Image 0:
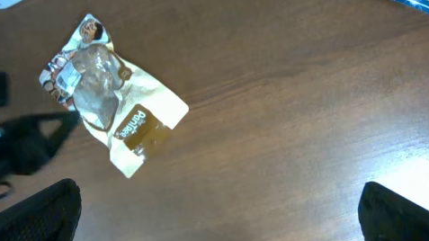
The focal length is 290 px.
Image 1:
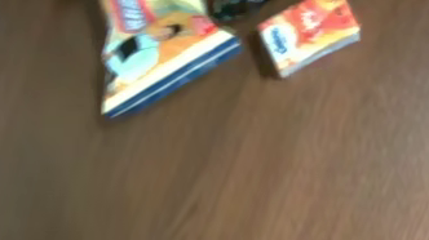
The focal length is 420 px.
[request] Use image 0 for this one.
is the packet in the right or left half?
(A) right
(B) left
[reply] B
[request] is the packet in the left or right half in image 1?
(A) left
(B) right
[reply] B
